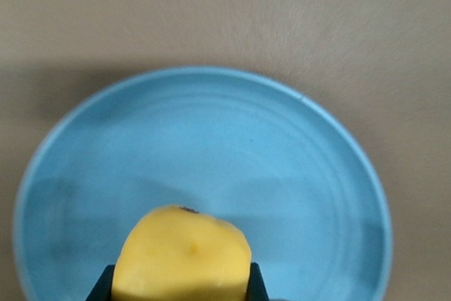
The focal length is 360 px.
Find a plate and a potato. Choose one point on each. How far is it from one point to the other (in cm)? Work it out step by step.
Plate: at (223, 143), depth ≈ 19.6 cm
Potato: at (181, 270), depth ≈ 13.4 cm
Difference across the image ≈ 5.2 cm
Depth difference = 19.6 - 13.4 = 6.2 cm
Distance = sqrt(difference across the image^2 + depth difference^2) = sqrt(5.2^2 + 6.2^2) = 8.1 cm
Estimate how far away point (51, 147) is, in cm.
18.5
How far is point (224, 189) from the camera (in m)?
0.201
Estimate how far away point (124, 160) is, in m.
0.198
